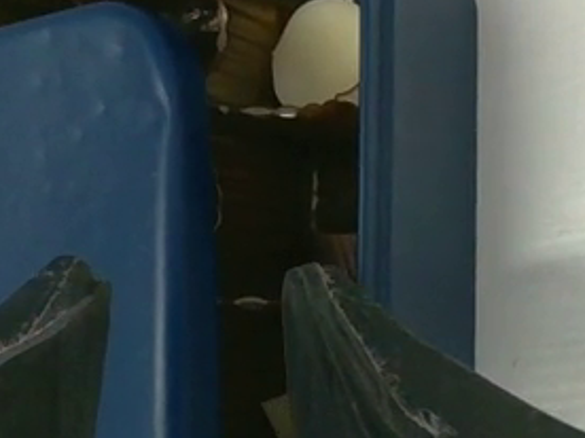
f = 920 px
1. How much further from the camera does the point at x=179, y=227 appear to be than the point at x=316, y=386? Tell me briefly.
Looks like 6.3 centimeters.
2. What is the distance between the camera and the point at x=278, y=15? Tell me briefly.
Roughly 23.5 centimeters from the viewpoint.
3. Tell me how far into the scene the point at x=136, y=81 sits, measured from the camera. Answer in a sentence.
The camera is 18.4 centimeters from the point at x=136, y=81.
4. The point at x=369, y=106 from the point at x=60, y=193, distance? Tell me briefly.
Around 6.8 centimeters, point to point.
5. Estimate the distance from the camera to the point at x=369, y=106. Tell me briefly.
17.9 centimeters from the camera.
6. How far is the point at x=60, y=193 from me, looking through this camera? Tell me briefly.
Approximately 19.3 centimeters.
